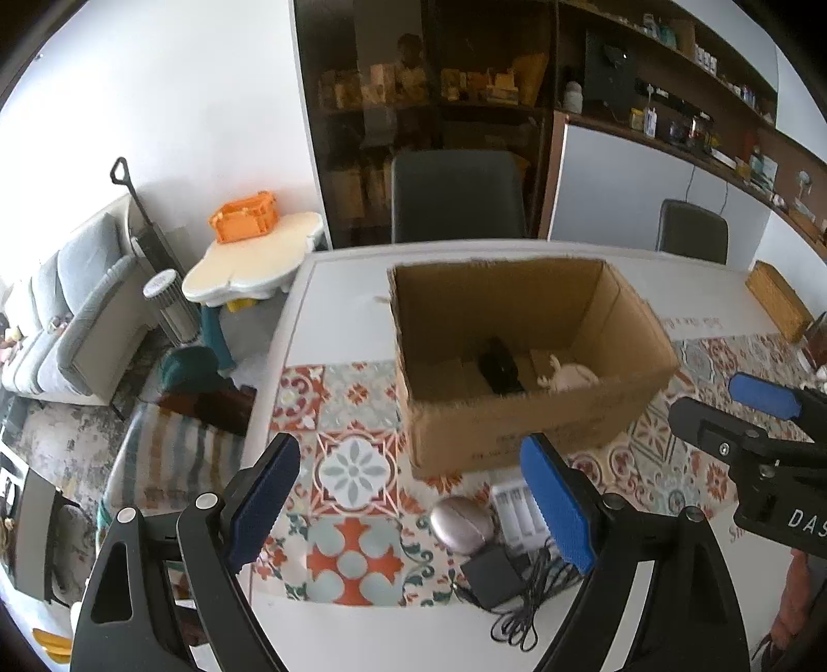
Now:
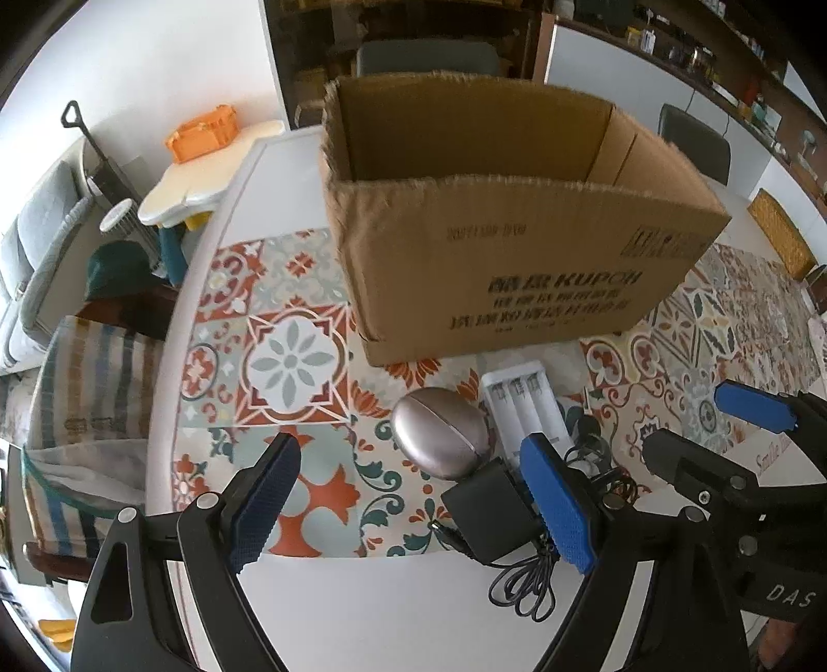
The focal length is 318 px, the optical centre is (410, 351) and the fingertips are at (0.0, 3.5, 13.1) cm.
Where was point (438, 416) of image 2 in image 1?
[460, 515]
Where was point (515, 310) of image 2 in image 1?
[514, 448]
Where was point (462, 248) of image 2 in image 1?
[480, 426]
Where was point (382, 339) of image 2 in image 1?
[424, 465]
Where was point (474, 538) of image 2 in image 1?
[481, 593]
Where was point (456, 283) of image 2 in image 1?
[475, 440]
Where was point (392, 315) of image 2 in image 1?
[434, 456]
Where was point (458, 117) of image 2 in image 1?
[483, 291]
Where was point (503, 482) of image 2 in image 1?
[502, 558]
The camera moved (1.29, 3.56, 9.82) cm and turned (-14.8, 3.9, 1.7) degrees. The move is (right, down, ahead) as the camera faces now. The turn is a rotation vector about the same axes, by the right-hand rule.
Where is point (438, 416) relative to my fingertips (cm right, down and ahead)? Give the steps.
Match in image 1: (460, 515)
Lens distortion: too large to triangulate
Estimated depth ≈ 18.1 cm
Right of the camera = (x - centre x) × depth / focal length = (438 - 410) × 18.1 / 318 = 1.6 cm
Down from the camera = (y - centre y) × depth / focal length = (416 - 351) × 18.1 / 318 = 3.7 cm
From the fingertips = (right, down, depth) - fingertips = (1.6, 3.7, 18.1) - (0.0, 3.5, 13.1) = (1.6, 0.2, 5.0) cm
If I closed now, would that point be between the fingertips? no
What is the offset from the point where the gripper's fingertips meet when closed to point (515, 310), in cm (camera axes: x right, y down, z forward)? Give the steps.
Match in image 1: (514, 448)
Lens distortion: too large to triangulate
Estimated depth ≈ 17.4 cm
Right of the camera ≈ 6.0 cm
Down from the camera ≈ -2.3 cm
From the fingertips = (right, down, depth) - fingertips = (6.0, -2.3, 17.4) - (0.0, 3.5, 13.1) = (6.0, -5.8, 4.3) cm
If I closed now, would that point be between the fingertips? no
